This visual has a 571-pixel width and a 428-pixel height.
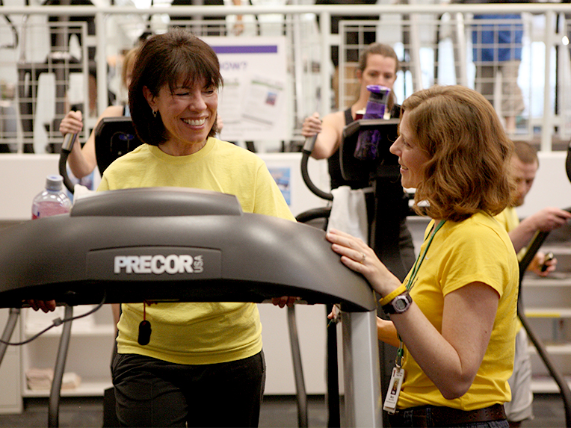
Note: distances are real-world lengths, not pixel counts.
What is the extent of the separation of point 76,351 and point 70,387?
25 centimetres

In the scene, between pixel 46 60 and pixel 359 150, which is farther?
pixel 46 60

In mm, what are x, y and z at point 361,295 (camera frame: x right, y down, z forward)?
(121, 130, 936)

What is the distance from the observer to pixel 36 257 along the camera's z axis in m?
0.84

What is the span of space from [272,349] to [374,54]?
1811mm

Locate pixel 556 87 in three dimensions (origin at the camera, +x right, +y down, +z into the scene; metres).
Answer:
(2.03, -0.95, 4.42)

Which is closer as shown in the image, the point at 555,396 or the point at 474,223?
the point at 474,223

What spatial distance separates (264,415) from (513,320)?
7.94 ft

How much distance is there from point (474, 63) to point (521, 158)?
1.21m

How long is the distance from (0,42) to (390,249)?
203 inches

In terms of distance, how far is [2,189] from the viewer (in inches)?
133

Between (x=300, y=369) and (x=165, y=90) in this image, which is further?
(x=300, y=369)

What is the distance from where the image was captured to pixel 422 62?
4.62 m

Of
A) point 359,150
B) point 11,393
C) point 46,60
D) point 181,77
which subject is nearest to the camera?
point 181,77

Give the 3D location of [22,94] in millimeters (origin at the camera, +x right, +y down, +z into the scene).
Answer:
(-1813, -825, 3990)

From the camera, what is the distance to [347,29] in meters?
3.68

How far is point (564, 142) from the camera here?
3.95m

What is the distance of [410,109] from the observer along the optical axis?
1.20 metres

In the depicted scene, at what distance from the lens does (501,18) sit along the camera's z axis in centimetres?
433

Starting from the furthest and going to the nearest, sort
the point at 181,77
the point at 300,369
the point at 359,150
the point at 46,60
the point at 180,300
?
1. the point at 46,60
2. the point at 300,369
3. the point at 359,150
4. the point at 181,77
5. the point at 180,300

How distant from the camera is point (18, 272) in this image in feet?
2.77

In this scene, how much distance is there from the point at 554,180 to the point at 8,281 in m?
3.32

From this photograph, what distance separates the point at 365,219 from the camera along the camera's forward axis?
87.1 inches
